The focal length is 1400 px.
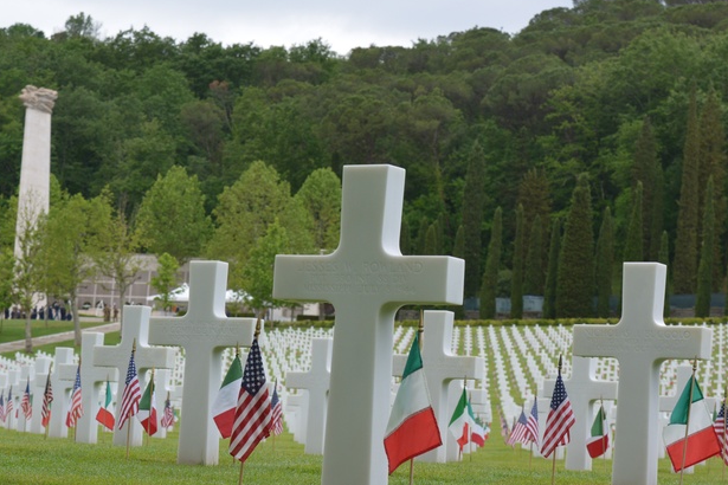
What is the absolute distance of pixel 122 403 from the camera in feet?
59.7

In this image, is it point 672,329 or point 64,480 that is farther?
point 672,329

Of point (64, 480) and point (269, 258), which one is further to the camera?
point (269, 258)

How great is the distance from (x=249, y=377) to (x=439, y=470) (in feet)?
22.3

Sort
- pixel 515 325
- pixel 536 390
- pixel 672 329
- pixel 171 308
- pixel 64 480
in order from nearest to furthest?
pixel 64 480
pixel 672 329
pixel 536 390
pixel 515 325
pixel 171 308

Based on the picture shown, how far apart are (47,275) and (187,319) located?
171 feet

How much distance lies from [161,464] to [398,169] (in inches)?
242

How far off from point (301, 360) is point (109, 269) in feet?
94.1

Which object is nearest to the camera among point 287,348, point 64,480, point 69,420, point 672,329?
point 64,480

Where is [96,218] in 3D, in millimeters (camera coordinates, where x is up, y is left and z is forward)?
(1271, 13905, 71988)

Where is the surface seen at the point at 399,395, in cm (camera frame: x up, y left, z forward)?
(-116, -27, 1060)

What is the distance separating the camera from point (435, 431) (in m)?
10.4

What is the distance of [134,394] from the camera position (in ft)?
58.2

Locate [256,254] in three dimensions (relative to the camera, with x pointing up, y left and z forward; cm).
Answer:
(-64, 556, 7187)

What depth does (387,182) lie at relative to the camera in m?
11.2

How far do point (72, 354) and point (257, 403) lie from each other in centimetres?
1778

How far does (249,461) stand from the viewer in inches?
677

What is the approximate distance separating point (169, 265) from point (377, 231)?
63446mm

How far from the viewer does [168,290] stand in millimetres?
75581

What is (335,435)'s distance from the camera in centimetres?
1099

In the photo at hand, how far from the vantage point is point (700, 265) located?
7615cm

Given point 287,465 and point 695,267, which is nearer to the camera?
point 287,465

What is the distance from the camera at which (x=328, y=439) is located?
11.0 meters
